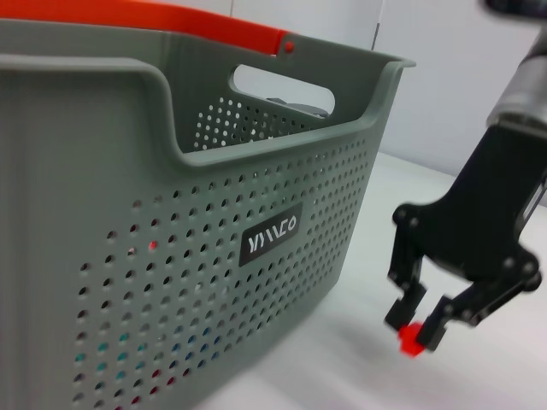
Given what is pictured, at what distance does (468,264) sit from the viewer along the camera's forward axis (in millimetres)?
288

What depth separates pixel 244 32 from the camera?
47.6 centimetres

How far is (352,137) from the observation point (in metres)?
0.328

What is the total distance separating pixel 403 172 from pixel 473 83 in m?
0.178

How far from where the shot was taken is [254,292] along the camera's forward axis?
293mm

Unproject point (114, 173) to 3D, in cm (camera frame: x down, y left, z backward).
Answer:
(-1.2, 5.3, -18.0)

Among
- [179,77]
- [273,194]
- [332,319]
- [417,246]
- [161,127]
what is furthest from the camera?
[179,77]

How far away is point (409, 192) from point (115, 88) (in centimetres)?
62.6

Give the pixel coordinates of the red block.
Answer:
(412, 338)

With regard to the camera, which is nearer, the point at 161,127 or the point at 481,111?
the point at 161,127

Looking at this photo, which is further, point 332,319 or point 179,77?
point 179,77

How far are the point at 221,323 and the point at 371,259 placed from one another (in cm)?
27.3

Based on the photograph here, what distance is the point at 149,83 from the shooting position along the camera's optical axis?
16.9cm

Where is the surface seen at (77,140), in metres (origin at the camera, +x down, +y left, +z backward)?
(-0.021, 0.059, -0.162)

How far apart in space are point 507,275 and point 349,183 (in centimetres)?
12.4

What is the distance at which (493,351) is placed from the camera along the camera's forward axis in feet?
1.321

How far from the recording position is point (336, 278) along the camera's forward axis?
431 mm

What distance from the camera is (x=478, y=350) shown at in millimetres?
400
